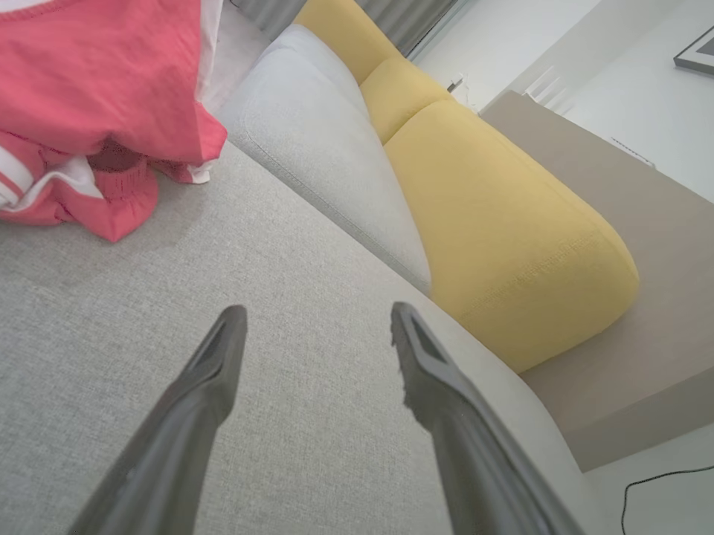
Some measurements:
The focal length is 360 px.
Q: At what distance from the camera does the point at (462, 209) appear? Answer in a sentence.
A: Along the camera's viewing axis, the point at (462, 209) is 39.8 inches out.
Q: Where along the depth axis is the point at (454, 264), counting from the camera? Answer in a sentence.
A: The camera is separated from the point at (454, 264) by 35.7 inches.
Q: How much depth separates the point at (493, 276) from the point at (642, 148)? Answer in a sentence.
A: How much farther the point at (642, 148) is than the point at (493, 276) from the camera: 24.4 inches.
